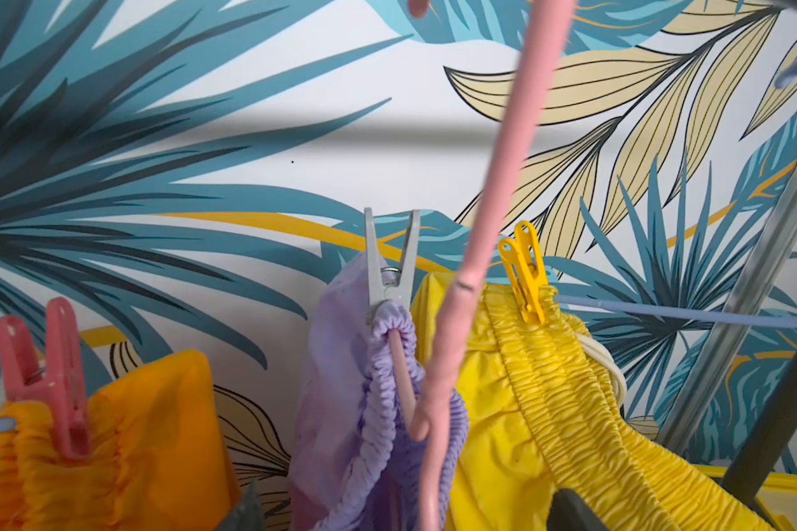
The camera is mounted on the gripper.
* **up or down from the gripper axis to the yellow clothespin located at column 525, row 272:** down
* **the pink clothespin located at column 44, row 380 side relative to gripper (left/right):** left
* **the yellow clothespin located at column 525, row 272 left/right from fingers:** right: 6.9 centimeters
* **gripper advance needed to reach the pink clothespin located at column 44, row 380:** 4.6 centimeters
